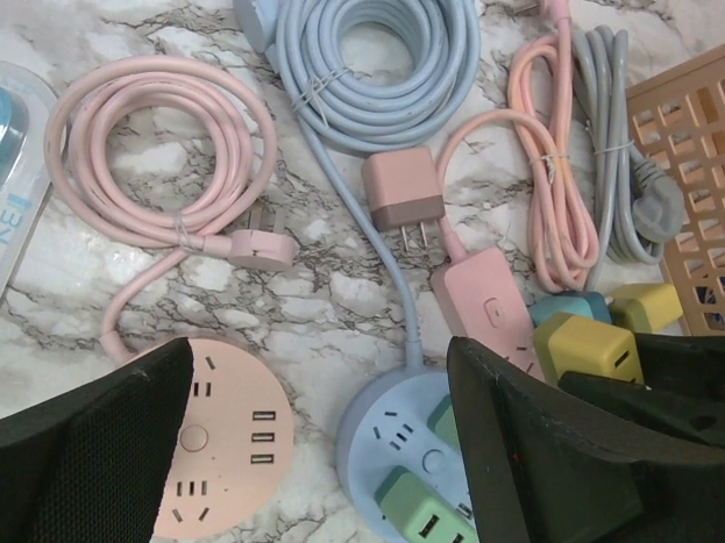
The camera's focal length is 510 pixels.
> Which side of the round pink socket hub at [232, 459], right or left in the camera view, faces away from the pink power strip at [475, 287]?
left
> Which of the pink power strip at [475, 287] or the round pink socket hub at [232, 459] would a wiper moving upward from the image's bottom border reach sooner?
the round pink socket hub
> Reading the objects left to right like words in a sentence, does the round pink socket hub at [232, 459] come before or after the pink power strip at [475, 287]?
before
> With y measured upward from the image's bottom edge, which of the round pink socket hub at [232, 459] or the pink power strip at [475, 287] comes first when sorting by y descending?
the pink power strip
